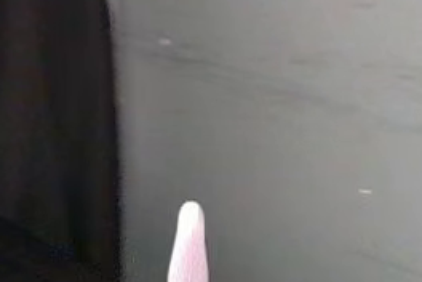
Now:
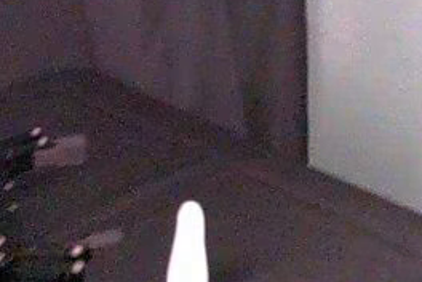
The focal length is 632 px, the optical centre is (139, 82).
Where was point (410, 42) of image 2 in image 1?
[199, 154]
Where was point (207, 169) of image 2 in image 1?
[19, 280]
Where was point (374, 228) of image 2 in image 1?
out of view
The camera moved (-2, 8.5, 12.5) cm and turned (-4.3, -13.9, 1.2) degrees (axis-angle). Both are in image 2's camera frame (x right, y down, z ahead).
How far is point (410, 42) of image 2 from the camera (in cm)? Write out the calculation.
Match in image 1: (199, 154)
Lens distortion: small
Corrected for the turn = (199, 154) rotated by (4.3, 13.9, -1.2) degrees = (361, 106)
Disparity in y = 106 - 42 = 64 px
Pixels from centre = 106 - 82 = 24 px
Depth = (focal length * move down - pixels from centre * move ahead) / disparity = (632 * 8.5 - 24 * 12.5) / 64 = (5372 - 300) / 64 = 5072 / 64 = 79.2 cm
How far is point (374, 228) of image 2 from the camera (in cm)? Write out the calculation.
Match in image 1: out of view, so can't triangulate
Depth by eye ~ 48.4 cm
